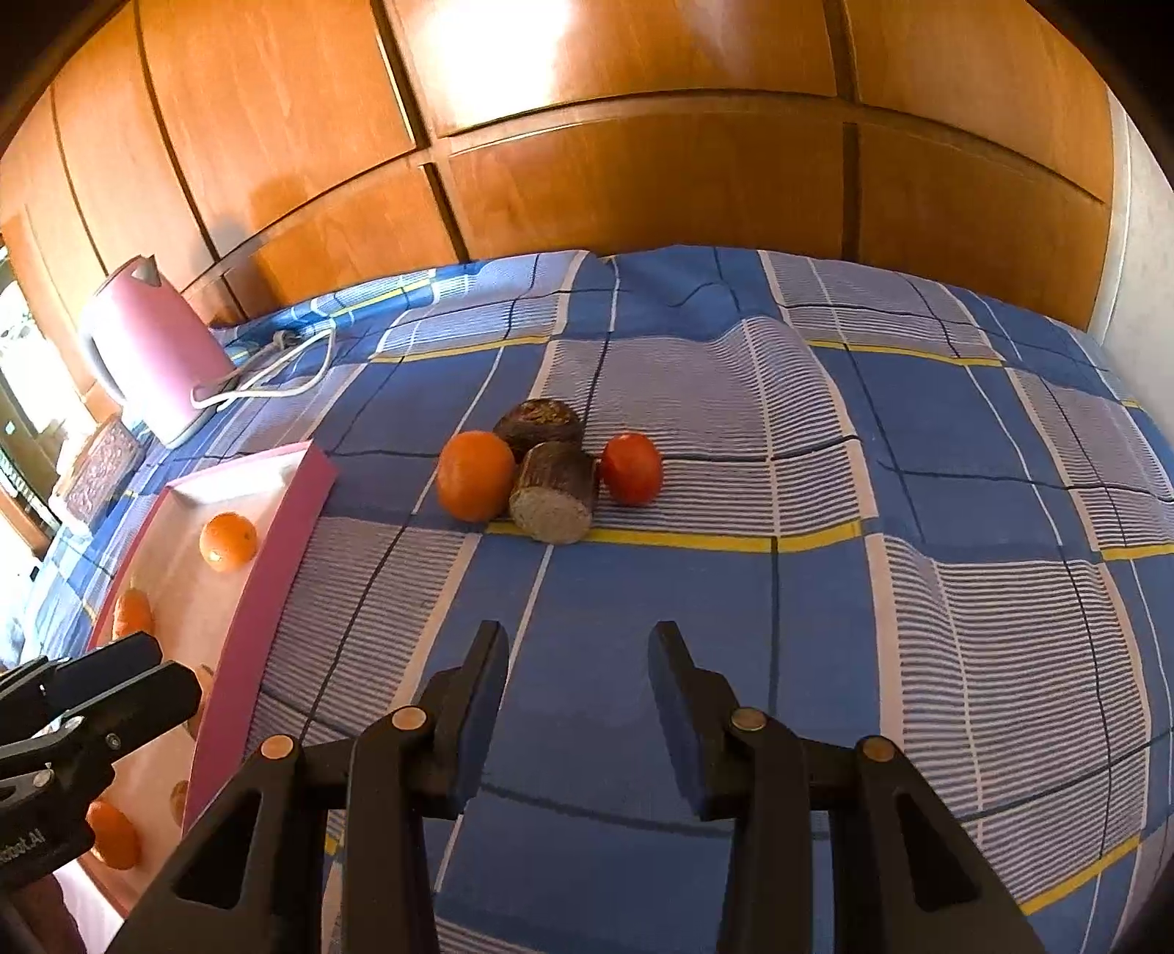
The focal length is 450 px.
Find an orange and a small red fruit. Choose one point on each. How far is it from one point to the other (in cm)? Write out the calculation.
Orange: at (475, 468), depth ~ 18.7 cm
Small red fruit: at (629, 465), depth ~ 17.9 cm
Gap in the image plane ~ 6.4 cm
Depth gap = 18.7 - 17.9 = 0.8 cm
Total distance = sqrt(gap in the image plane**2 + depth gap**2) = sqrt(6.4**2 + 0.8**2) = 6.4 cm
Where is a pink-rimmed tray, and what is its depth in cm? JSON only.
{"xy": [213, 621], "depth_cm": 19.0}
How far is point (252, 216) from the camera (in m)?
0.36
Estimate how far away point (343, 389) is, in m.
0.32
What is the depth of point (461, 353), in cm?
31.3
